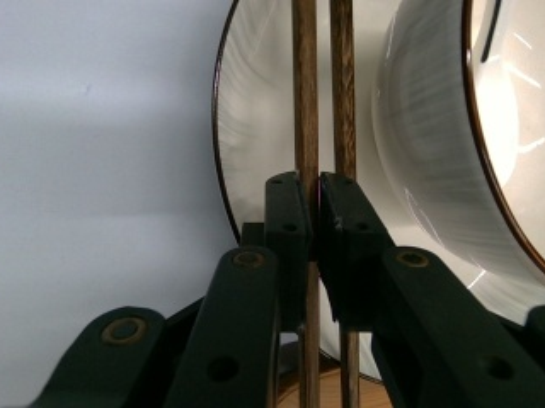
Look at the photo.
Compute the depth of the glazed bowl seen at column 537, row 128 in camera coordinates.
Roughly 139 mm from the viewpoint.
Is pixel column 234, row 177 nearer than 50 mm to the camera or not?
Nope
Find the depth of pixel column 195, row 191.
Estimated at 127 mm.
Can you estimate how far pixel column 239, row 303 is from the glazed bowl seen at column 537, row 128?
roughly 141 mm
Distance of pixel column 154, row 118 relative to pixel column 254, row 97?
Roughly 34 mm.
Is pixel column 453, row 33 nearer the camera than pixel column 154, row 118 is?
Yep
